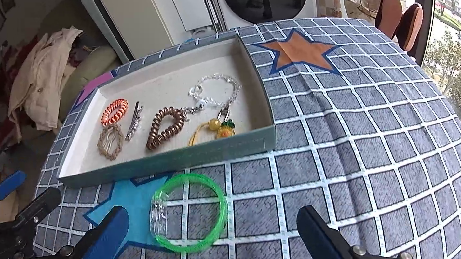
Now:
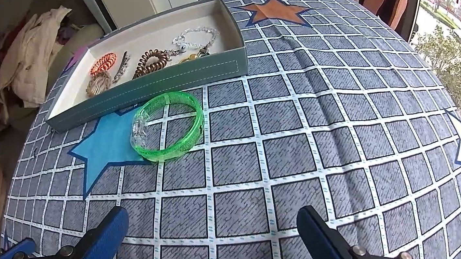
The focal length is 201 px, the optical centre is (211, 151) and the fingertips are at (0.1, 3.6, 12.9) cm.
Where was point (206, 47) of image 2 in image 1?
[227, 107]
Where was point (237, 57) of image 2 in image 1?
[265, 135]
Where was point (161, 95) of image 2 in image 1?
[179, 173]
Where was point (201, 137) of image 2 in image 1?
[225, 230]
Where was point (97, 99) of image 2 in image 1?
[109, 169]
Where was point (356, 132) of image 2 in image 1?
[381, 223]
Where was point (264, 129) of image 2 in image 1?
[291, 225]
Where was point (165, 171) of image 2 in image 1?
out of view
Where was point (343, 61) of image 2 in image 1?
[375, 125]
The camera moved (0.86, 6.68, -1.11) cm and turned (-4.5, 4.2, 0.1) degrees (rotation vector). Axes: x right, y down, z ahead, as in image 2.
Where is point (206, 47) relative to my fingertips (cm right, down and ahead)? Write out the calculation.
In image 1: (227, 107)
Lens distortion: too large to triangulate
Depth by eye ≈ 23.9 cm
Right of the camera ≈ -0.7 cm
Down from the camera ≈ -13.6 cm
From the fingertips = (right, down, depth) - fingertips = (-0.7, -13.6, 23.9) - (0.1, 3.6, 12.9) = (-0.8, -17.2, 11.0) cm
Between the fingers? no
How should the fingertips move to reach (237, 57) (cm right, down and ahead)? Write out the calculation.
In image 1: (265, 135)
Lens distortion: too large to triangulate
Depth by eye ≈ 18.4 cm
Right of the camera ≈ 2.6 cm
Down from the camera ≈ -9.4 cm
From the fingertips = (right, down, depth) - fingertips = (2.6, -9.4, 18.4) - (0.1, 3.6, 12.9) = (2.5, -13.0, 5.5) cm
Between the fingers? no
